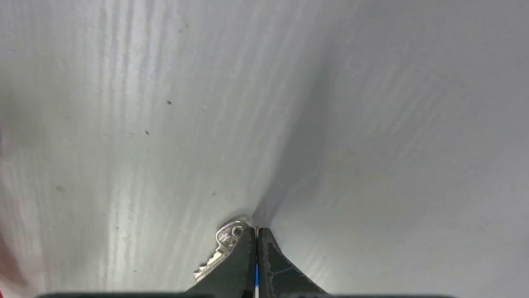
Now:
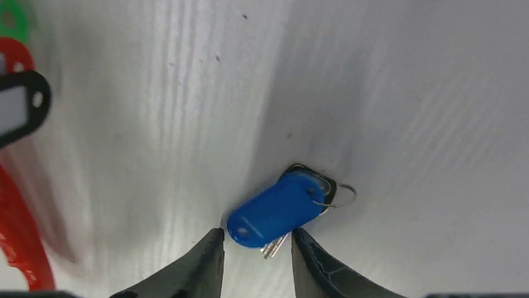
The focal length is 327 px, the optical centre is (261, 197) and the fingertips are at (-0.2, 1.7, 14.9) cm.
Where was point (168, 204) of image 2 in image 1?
[110, 241]
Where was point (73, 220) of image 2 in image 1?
[23, 252]
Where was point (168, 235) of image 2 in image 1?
[112, 265]
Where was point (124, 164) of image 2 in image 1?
[67, 209]
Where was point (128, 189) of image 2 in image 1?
[73, 229]
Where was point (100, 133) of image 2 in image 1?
[43, 185]
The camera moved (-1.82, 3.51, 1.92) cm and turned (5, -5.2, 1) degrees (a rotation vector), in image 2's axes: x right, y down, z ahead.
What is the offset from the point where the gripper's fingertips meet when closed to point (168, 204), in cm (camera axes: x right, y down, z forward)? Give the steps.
In image 1: (110, 241)
Lens distortion: small
Without the rotation = (110, 241) rotated by (-5, 5.2, -1) degrees = (144, 271)
Parallax in y = 271 - 204 = 67 px
Pixels from centre = 271 - 197 = 74 px
Depth = (focal length * move down - pixels from centre * move ahead) / parallax = (327 * 3.51 - 74 * 1.92) / 67 = (1147.77 - 142.08) / 67 = 1005.69 / 67 = 15.0 cm
Right of the camera = (x - centre x) * depth / focal length = (168 - 261) * 15.0 / 327 = -4.3 cm
Down from the camera = (y - centre y) * depth / focal length = (204 - 197) * 15.0 / 327 = 0.3 cm
Offset = (right, down, depth) - fingertips = (-4.3, 0.3, 15.0) - (-0.2, 1.7, 14.9) = (-4.1, -1.4, 0.1) cm
Between the fingers? maybe
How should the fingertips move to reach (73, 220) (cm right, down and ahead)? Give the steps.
In image 1: (23, 252)
Lens distortion: small
Without the rotation = (23, 252) rotated by (-5, 5.2, -1) degrees = (63, 281)
Parallax in y = 281 - 220 = 61 px
Pixels from centre = 281 - 197 = 84 px
Depth = (focal length * move down - pixels from centre * move ahead) / parallax = (327 * 3.51 - 84 * 1.92) / 61 = (1147.77 - 161.28) / 61 = 986.49 / 61 = 16.2 cm
Right of the camera: about -9.5 cm
Down from the camera: about 1.2 cm
Offset = (right, down, depth) - fingertips = (-9.5, 1.2, 16.2) - (-0.2, 1.7, 14.9) = (-9.3, -0.5, 1.3) cm
Between the fingers? no
